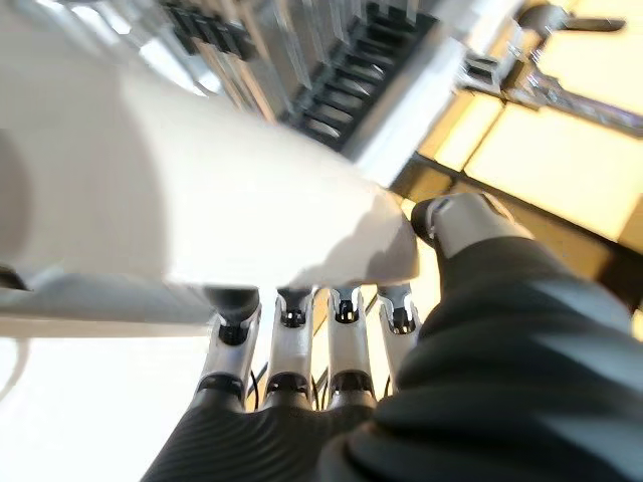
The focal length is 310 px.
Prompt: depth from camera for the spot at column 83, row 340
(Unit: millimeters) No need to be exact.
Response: 154 mm.

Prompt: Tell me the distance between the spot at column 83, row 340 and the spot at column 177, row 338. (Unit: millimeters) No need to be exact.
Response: 73 mm.

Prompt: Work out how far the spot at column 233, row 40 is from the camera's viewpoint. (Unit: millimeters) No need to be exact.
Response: 161 mm.

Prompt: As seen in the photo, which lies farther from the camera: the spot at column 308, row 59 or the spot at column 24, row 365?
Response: The spot at column 308, row 59.

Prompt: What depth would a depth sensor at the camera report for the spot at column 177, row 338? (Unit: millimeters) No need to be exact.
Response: 223 mm.

